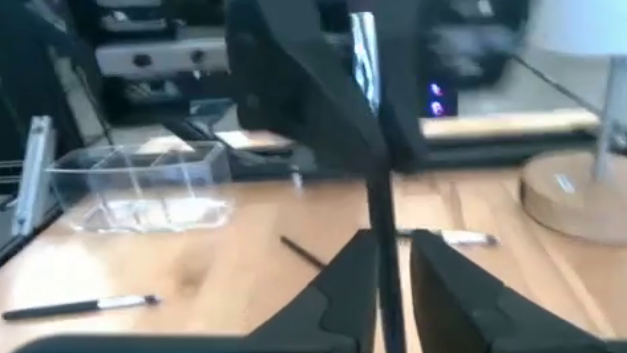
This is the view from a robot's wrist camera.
How far from the camera would you say point (105, 150) is?
54.2 cm
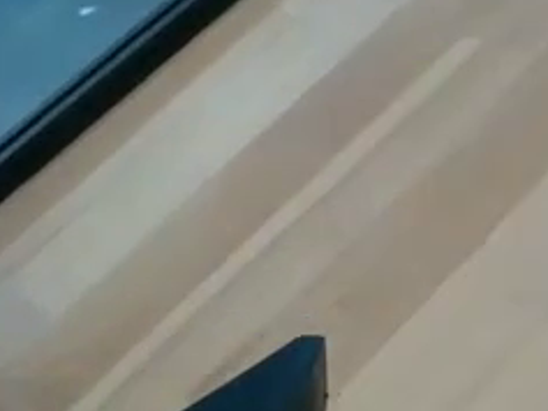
How far from the camera would you say point (58, 365) is?
36.0 cm
